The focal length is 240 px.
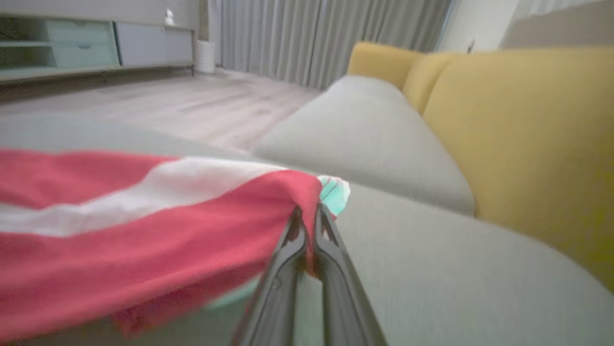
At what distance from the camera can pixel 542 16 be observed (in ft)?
3.204

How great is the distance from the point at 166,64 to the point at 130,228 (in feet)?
9.384

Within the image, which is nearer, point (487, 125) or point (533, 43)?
point (487, 125)

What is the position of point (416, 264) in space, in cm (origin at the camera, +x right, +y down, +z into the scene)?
(11.3, 7.4, 24.3)

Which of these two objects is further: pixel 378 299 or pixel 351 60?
pixel 351 60

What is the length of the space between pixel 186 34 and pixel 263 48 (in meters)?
1.255

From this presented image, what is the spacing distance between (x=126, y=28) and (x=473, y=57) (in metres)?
2.438

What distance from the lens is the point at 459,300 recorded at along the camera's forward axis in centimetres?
21.4

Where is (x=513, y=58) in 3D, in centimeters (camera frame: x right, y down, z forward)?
(57.9, -37.6, 63.5)

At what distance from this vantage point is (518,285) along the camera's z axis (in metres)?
0.248

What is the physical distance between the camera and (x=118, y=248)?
14.8 centimetres

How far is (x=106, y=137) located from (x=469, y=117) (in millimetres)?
937

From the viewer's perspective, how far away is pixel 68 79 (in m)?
1.882

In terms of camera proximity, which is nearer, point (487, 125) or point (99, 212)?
point (99, 212)

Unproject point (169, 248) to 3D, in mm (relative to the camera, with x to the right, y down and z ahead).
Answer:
(-84, 34, 144)

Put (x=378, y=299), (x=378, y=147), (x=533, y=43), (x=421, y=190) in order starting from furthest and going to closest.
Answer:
(x=533, y=43)
(x=378, y=147)
(x=421, y=190)
(x=378, y=299)

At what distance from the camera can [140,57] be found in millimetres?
2037

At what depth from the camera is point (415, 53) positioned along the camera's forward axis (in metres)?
2.351

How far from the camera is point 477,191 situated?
574mm

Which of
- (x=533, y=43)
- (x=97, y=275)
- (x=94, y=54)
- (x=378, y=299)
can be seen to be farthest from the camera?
(x=94, y=54)

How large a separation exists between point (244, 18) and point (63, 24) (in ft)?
7.955

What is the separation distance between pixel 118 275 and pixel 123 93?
230.1 cm

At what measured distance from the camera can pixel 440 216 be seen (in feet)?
1.134
